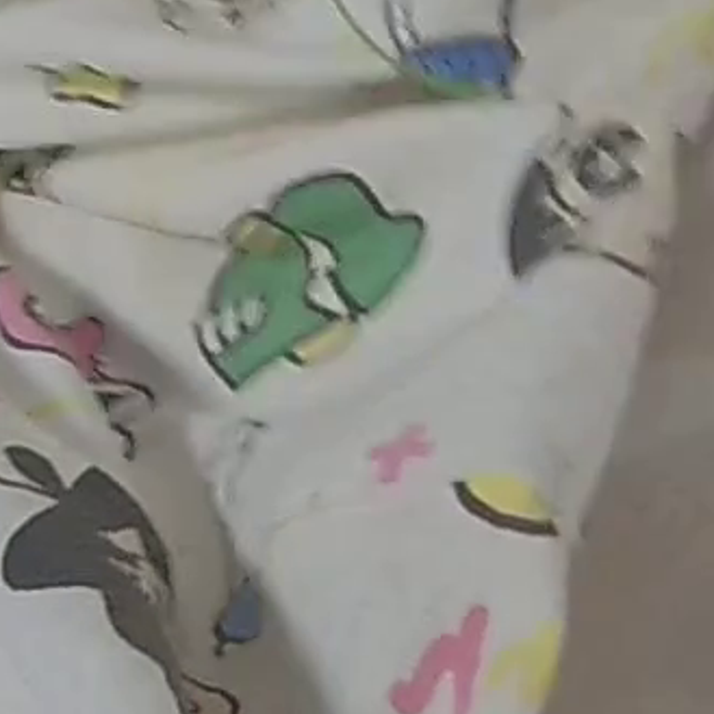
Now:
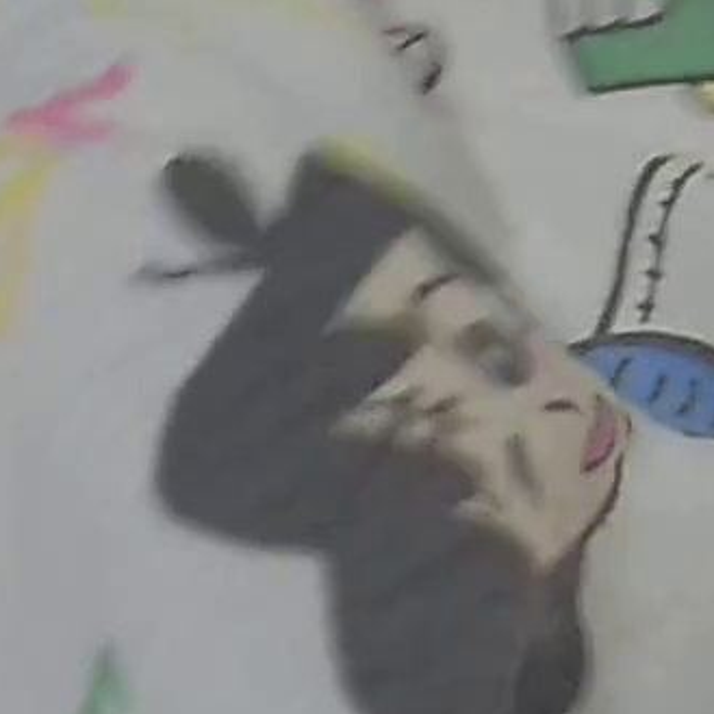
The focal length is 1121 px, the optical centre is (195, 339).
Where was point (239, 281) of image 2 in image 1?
moved
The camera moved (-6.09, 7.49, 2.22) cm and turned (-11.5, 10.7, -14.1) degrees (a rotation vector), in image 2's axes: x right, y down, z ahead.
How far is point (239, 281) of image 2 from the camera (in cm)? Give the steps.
In image 1: it moved, so can't triangulate
Estimated depth ≈ 8.3 cm
